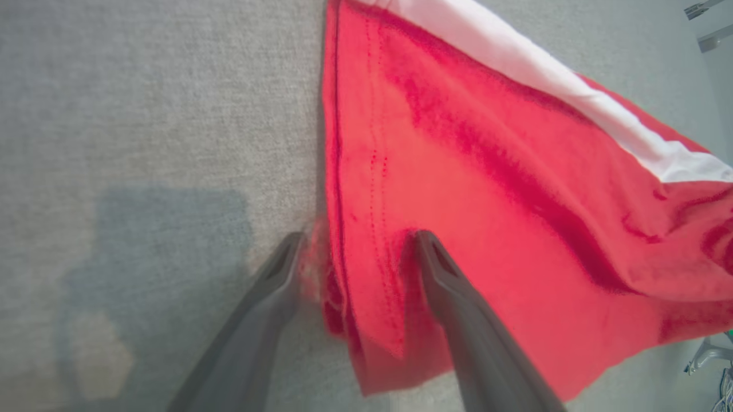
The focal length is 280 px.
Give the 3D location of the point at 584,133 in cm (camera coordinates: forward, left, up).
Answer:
(15.7, -12.5, 5.1)

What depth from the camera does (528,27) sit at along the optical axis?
6.41 inches

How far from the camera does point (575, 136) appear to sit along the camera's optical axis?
6.16 inches

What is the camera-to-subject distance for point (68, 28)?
71 mm

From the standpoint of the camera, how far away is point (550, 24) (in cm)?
17.5

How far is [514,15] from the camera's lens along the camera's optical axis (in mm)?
159

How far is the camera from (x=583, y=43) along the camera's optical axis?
188 millimetres

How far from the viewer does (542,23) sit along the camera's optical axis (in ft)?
0.561

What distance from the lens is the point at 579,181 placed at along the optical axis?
15.3cm

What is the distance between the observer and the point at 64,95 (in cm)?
7.1
